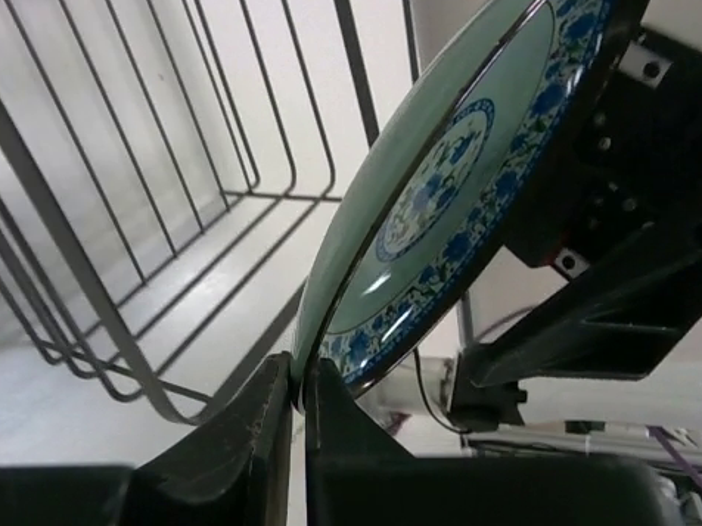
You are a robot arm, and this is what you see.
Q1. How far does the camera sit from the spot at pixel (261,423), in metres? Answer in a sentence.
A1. The camera is separated from the spot at pixel (261,423) by 0.094 metres.

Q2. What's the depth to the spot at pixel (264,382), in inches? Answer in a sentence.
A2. From the viewpoint of this photo, the spot at pixel (264,382) is 4.6 inches away.

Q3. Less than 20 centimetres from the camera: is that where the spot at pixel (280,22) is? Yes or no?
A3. No

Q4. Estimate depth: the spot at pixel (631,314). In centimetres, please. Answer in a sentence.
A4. The spot at pixel (631,314) has a depth from the camera of 20.7 centimetres.

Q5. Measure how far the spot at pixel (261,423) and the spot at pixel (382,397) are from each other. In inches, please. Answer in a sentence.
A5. Taking depth into account, the spot at pixel (261,423) and the spot at pixel (382,397) are 21.4 inches apart.

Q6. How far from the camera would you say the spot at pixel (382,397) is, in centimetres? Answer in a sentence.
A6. The estimated depth of the spot at pixel (382,397) from the camera is 62.2 centimetres.

